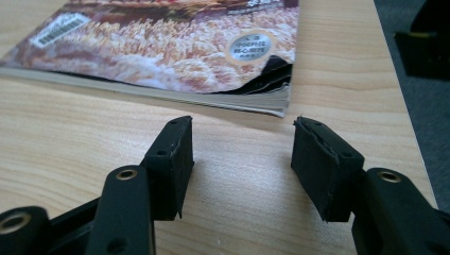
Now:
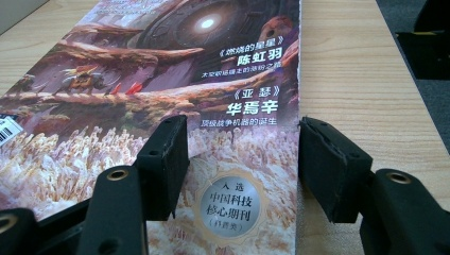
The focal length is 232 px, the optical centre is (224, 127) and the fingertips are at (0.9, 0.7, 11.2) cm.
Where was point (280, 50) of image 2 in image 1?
out of view
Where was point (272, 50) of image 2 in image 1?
out of view
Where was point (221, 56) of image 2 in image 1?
out of view
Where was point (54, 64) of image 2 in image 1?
out of view
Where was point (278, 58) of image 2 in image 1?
out of view
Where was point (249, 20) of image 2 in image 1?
out of view
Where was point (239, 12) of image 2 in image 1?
out of view
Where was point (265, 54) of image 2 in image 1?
out of view
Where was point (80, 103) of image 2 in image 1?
[132, 7]
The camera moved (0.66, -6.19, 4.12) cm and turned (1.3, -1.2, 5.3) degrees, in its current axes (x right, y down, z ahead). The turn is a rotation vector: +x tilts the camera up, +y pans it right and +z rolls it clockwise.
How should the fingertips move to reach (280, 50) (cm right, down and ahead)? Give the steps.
In image 1: out of view, so can't triangulate
Estimated depth ≈ 10.9 cm
Right of the camera = (x - centre x) × depth / focal length = (280 - 224) × 10.9 / 232 = 2.6 cm
Down from the camera = (y - centre y) × depth / focal length = (50 - 127) × 10.9 / 232 = -3.6 cm
Offset = (right, down, depth) - fingertips = (2.6, -3.6, 10.9) - (0.9, 0.7, 11.2) = (1.7, -4.3, -0.3) cm
Would closing now pinch that exact spot? no
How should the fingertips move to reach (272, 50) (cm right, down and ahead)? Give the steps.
In image 1: out of view, so can't triangulate
Estimated depth ≈ 11.3 cm
Right of the camera = (x - centre x) × depth / focal length = (272 - 224) × 11.3 / 232 = 2.3 cm
Down from the camera = (y - centre y) × depth / focal length = (50 - 127) × 11.3 / 232 = -3.8 cm
Offset = (right, down, depth) - fingertips = (2.3, -3.8, 11.3) - (0.9, 0.7, 11.2) = (1.4, -4.5, 0.1) cm
Would closing now pinch that exact spot? no
